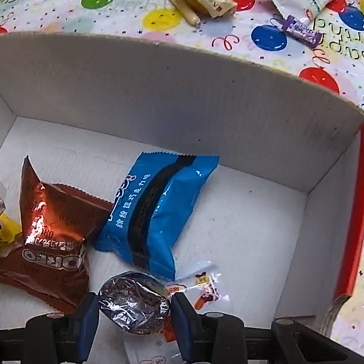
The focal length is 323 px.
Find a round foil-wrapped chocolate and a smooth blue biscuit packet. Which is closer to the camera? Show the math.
Round foil-wrapped chocolate: at (133, 303), depth ~ 13.7 cm
Smooth blue biscuit packet: at (154, 212), depth ~ 19.9 cm
Compare the depths: 13.7 < 19.9
Answer: round foil-wrapped chocolate
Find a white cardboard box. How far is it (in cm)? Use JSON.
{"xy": [147, 79], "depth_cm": 18.3}
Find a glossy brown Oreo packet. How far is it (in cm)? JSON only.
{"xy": [47, 247], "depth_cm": 19.2}
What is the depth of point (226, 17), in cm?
28.8
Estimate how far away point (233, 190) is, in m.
0.237
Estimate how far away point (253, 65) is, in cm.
14.1
